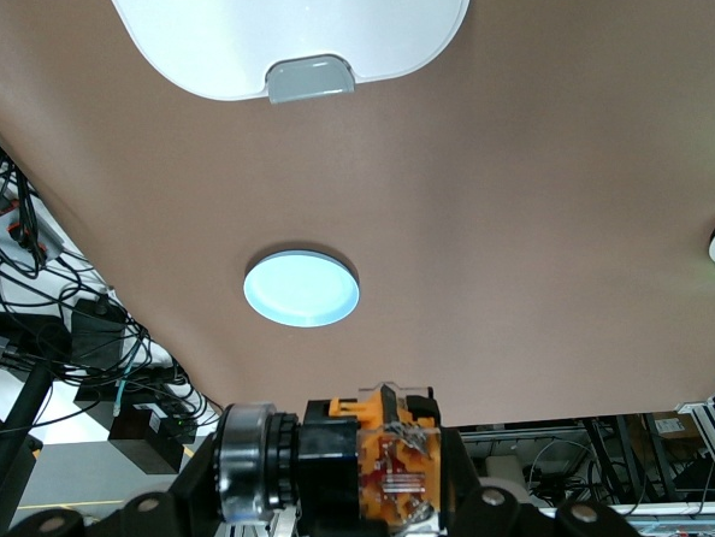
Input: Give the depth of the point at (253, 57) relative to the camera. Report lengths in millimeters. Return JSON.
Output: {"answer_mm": 335}
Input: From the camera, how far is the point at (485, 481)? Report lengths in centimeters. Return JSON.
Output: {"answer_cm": 12.3}
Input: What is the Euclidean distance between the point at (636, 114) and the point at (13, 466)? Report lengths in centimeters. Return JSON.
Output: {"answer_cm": 121.3}
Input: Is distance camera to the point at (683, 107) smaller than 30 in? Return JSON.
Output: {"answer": true}
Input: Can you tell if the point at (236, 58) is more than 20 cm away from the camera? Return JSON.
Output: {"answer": true}
